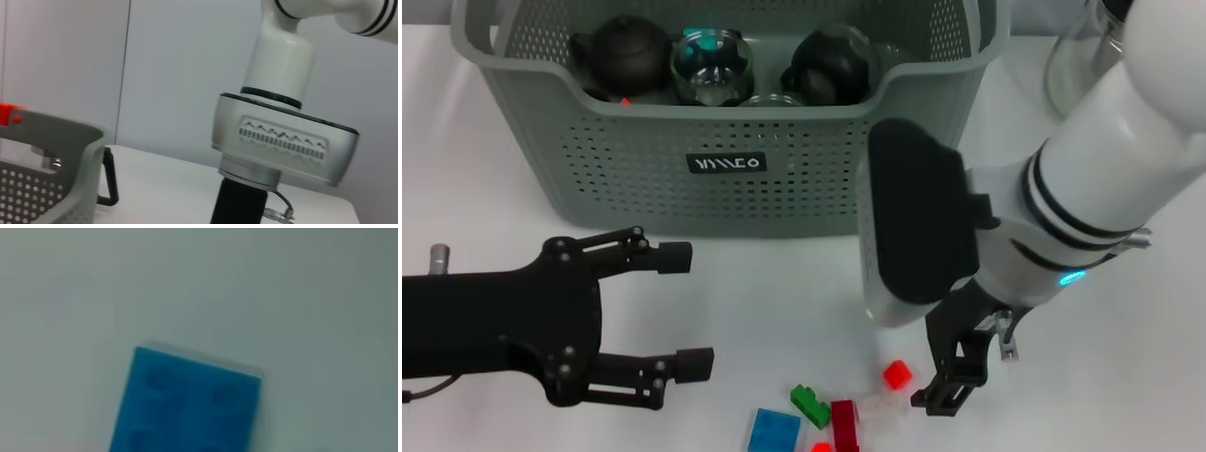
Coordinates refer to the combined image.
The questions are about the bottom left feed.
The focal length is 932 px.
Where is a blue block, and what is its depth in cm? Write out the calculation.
Location: (185, 425)
Opposite edges: (118, 408), (253, 442)
Apparent size = √((253 - 118)² + (442 - 408)²) = 139 px
True size ≈ 3.2 cm
Depth = focal length × true size / apparent size = 932 × 3.2 / 139 = 21.5 cm
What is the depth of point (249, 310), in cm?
23.4
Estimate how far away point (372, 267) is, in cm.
24.0
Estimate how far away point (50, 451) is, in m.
0.222
